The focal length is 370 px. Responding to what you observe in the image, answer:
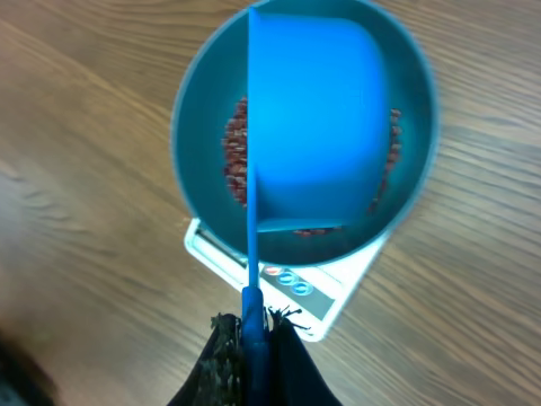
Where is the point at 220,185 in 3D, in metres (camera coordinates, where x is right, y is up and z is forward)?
(-0.038, 0.013, 0.274)

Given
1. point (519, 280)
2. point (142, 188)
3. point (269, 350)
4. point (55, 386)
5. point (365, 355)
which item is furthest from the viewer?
point (55, 386)

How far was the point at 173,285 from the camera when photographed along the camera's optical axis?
0.369 meters

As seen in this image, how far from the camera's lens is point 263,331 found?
0.078m

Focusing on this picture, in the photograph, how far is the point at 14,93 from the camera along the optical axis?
462mm

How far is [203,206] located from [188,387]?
7.79 inches

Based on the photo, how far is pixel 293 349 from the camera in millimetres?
72

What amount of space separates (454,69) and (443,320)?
192mm

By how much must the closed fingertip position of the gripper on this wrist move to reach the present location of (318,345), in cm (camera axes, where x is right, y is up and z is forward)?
(4.2, -8.8, 21.9)

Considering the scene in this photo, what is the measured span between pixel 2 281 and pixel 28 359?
10.5 centimetres

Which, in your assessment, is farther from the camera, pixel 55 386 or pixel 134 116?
pixel 55 386

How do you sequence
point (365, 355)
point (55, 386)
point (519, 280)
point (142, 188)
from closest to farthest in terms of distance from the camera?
point (519, 280) → point (365, 355) → point (142, 188) → point (55, 386)

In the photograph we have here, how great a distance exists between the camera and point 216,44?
0.801ft

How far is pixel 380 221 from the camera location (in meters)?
0.223

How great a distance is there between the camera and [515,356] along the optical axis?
0.262 m

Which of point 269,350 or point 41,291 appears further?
point 41,291

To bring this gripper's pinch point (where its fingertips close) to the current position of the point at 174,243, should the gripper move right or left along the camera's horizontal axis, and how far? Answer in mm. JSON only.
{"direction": "left", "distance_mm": 96}

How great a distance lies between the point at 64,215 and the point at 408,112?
390mm

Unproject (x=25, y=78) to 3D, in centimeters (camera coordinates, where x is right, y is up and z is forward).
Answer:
(-31.1, 15.8, 45.5)

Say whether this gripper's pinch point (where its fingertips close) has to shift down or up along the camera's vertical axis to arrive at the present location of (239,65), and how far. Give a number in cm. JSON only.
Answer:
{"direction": "up", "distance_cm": 13.5}

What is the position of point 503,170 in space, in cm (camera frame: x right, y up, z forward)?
(16.9, 2.3, 26.6)

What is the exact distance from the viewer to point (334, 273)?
0.947 feet

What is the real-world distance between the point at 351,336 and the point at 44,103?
1.436 ft

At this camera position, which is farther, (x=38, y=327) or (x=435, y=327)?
(x=38, y=327)

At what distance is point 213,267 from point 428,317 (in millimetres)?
185

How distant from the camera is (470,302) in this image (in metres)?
0.272

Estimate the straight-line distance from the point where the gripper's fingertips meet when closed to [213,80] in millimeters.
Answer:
209
